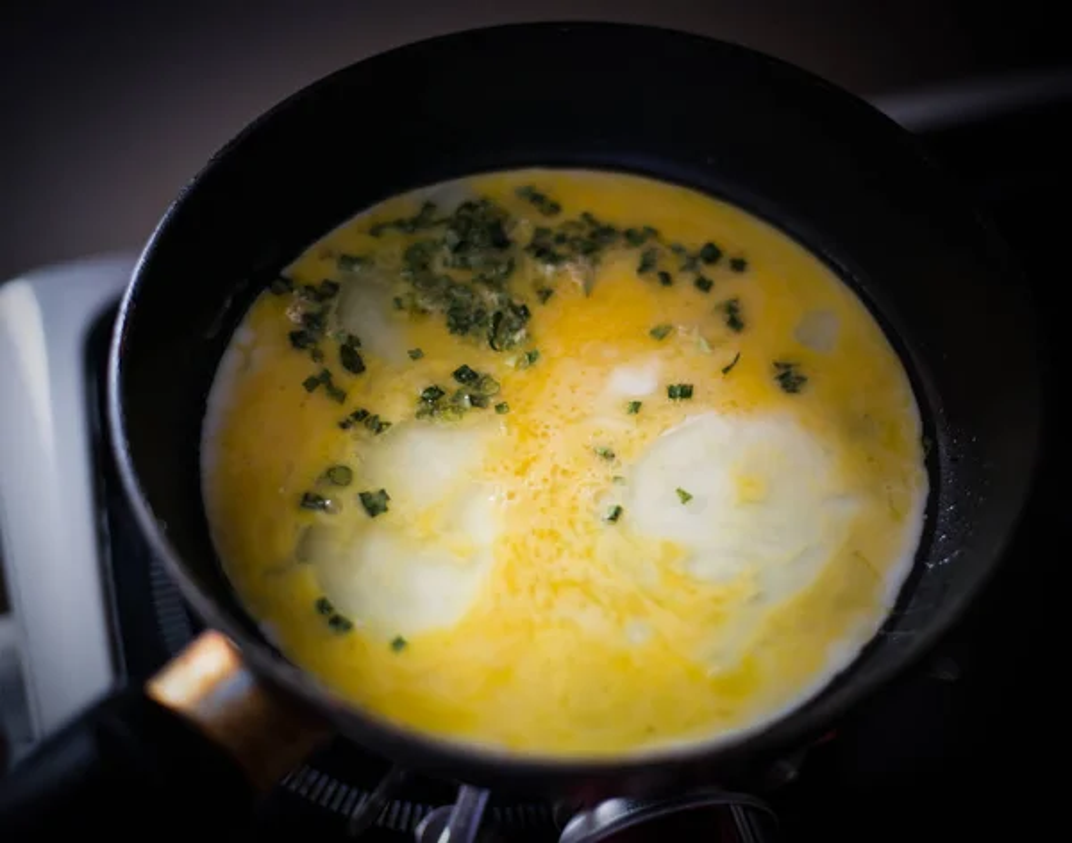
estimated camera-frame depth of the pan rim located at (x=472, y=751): 41 centimeters
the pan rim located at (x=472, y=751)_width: 20 centimeters
